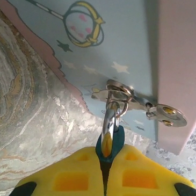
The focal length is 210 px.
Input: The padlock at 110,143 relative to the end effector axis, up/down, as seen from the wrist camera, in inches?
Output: up: 0.5
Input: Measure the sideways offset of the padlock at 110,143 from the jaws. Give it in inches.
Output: right: 0.1
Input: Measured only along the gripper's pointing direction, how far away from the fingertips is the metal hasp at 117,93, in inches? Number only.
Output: 0.2
